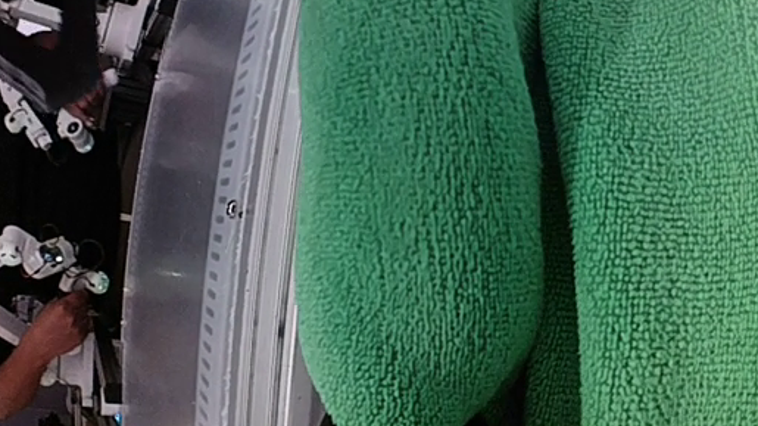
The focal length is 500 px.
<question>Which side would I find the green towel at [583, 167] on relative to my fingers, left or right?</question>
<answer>Going by the photo, right.</answer>
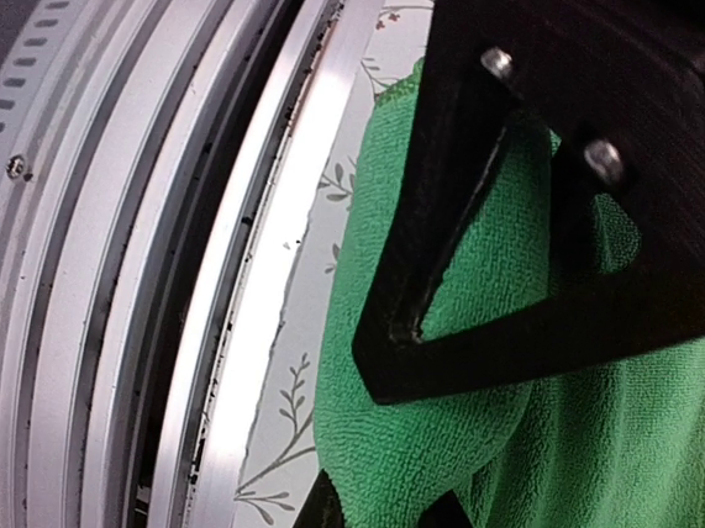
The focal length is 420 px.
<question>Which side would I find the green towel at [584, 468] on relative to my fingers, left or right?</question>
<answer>Going by the photo, right.</answer>
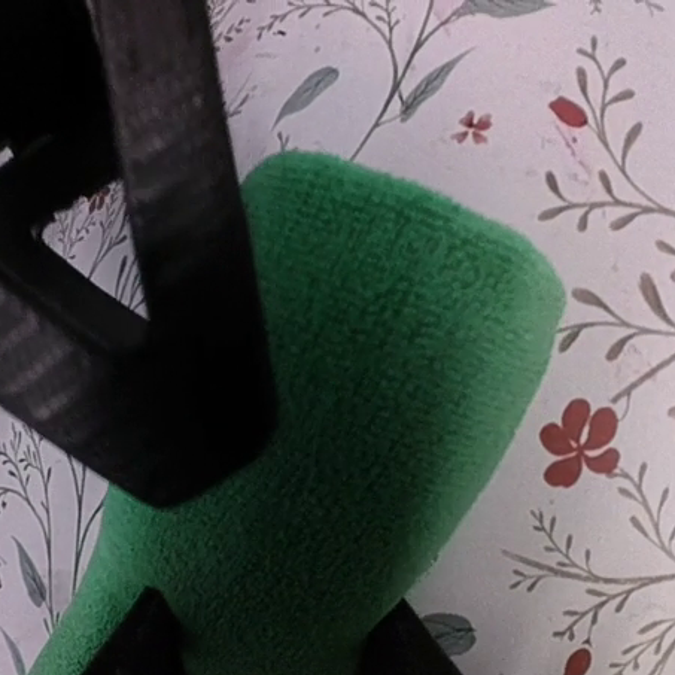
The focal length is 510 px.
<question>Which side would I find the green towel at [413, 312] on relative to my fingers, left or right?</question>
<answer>Going by the photo, right.</answer>
